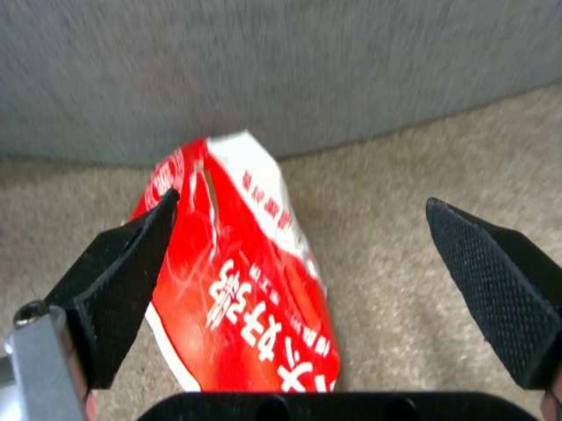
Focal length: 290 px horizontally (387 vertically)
Measure pixel (186, 131) to pixel (165, 131), straight line. Measure in millimeters. Answer: About 16 millimetres.
Can you tell me whether pixel (140, 173) or pixel (186, 131) is closer to the camera? Answer: Should be pixel (186, 131).
Is pixel (165, 131) less than 130 millimetres out from the lens? Answer: Nope.
